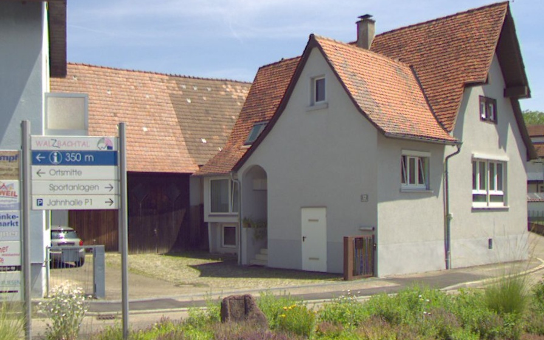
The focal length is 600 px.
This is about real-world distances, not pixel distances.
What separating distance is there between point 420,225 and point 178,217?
1218 centimetres

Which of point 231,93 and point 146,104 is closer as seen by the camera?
point 146,104

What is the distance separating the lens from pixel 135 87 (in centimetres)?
3034

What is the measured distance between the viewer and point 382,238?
60.4ft

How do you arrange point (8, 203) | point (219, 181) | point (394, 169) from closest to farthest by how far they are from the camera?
1. point (8, 203)
2. point (394, 169)
3. point (219, 181)

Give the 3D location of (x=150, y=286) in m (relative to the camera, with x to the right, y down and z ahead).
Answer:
(-3.34, 3.10, 16.27)

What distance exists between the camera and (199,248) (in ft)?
94.4

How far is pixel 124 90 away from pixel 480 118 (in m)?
16.1

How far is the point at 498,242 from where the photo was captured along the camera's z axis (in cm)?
2382

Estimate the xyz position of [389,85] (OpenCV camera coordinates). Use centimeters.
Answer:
(373, -265, 2117)

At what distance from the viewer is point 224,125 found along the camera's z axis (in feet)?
106

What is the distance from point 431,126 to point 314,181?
402cm

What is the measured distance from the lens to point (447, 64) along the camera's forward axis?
23508 mm

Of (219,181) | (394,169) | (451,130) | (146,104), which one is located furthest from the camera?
(146,104)

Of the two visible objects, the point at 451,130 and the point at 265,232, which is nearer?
the point at 451,130

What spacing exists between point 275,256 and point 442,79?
28.0 feet

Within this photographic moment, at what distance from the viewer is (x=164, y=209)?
90.8 ft

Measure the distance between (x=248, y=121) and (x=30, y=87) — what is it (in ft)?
55.5

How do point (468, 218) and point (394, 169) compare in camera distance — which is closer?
point (394, 169)

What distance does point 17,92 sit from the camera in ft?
40.9

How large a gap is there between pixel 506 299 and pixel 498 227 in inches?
666

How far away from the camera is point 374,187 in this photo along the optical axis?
18546mm

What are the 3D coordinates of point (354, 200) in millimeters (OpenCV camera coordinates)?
(2398, 921, 19024)
